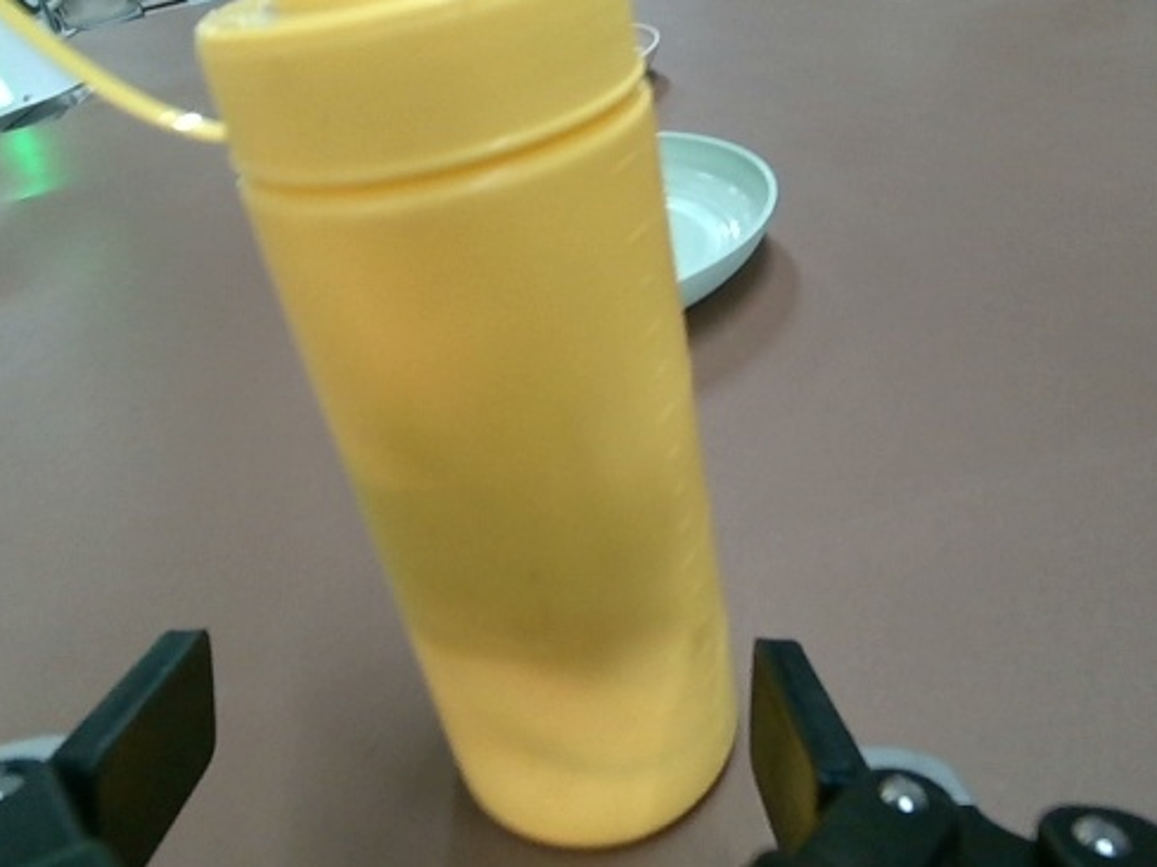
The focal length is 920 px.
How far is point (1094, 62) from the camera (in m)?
0.524
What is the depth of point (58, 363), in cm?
43.1
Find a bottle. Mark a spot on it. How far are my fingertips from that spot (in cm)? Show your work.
Where the fingertips would meet: pixel (490, 660), depth ≈ 16.4 cm
Bottle: pixel (477, 370), depth ≈ 12.6 cm
Forward = object depth - fingertip depth = 12.6 - 16.4 = -3.8 cm
Right of the fingertips ≈ 0.1 cm
Down from the fingertips ≈ -5.4 cm
Total distance = √(forward² + right² + down²) = √((-3.8)² + 0.1² + (-5.4)²) = 6.6 cm
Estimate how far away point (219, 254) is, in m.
0.518
